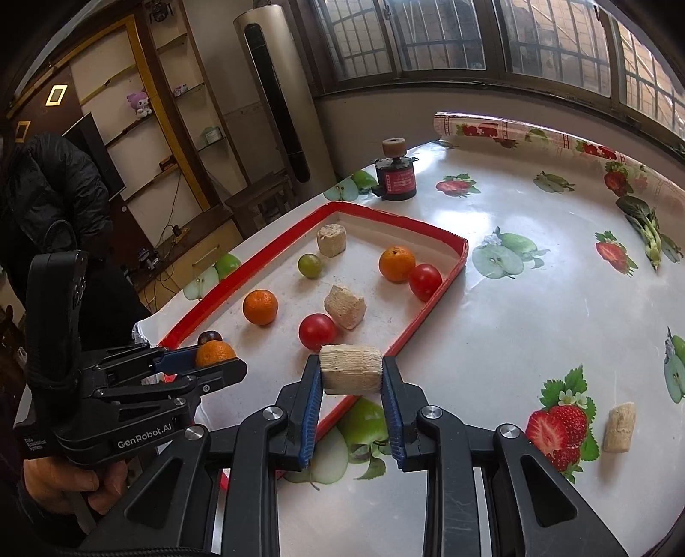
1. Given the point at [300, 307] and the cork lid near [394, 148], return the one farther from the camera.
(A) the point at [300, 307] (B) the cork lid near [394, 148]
(B) the cork lid near [394, 148]
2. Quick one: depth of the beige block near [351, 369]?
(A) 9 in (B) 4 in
(B) 4 in
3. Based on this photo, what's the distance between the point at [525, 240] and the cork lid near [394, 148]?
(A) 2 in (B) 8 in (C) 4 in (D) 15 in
(B) 8 in
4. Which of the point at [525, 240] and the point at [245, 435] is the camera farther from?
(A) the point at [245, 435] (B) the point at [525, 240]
(B) the point at [525, 240]
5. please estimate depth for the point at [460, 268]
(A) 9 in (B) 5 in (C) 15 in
(A) 9 in
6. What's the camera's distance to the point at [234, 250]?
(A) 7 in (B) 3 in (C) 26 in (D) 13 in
(D) 13 in
